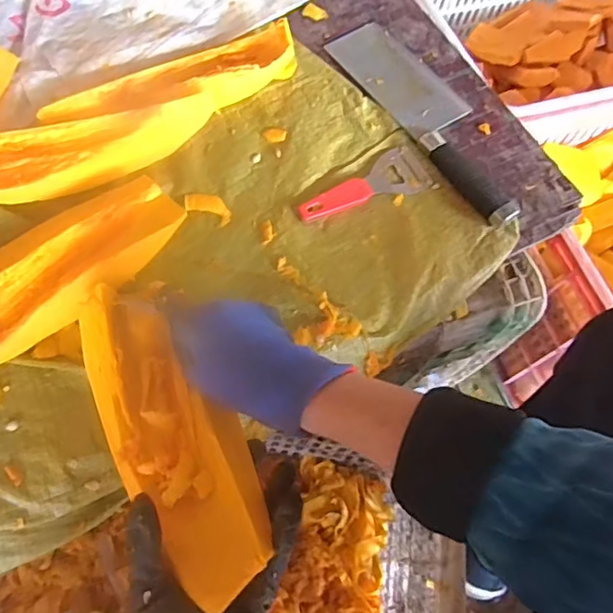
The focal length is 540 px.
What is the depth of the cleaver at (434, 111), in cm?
62.4
